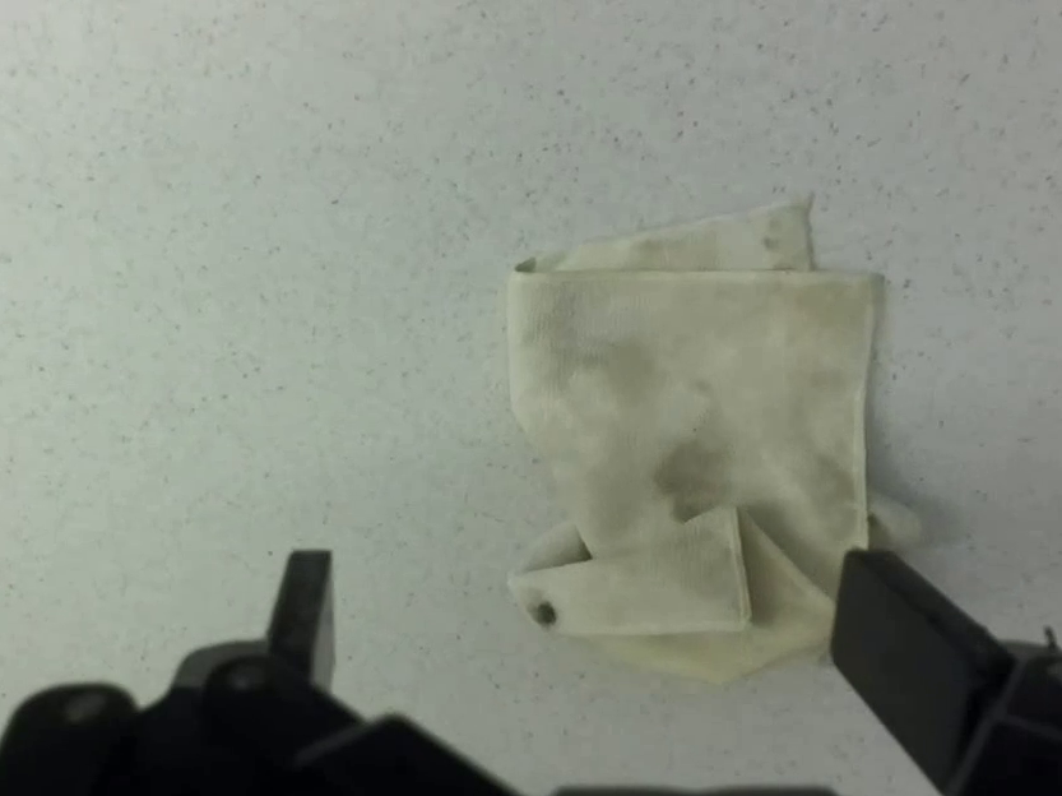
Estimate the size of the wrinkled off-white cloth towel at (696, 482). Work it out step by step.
True size ~ 19.0 cm
Edge pixels: (694, 223), (698, 677)
Size in the image = sqrt((698 - 694)**2 + (677 - 223)**2) = 454 px
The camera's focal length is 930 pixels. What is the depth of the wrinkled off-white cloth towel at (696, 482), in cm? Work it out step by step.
Depth = focal length * true size / size in the image = 930 * 19.0 / 454 = 38.9 cm
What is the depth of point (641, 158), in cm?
38.7
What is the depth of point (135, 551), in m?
0.47
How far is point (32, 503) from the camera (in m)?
0.47
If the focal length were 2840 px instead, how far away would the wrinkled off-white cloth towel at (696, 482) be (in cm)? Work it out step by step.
Depth = focal length * true size / size in the image = 2840 * 19.0 / 454 = 118.9 cm
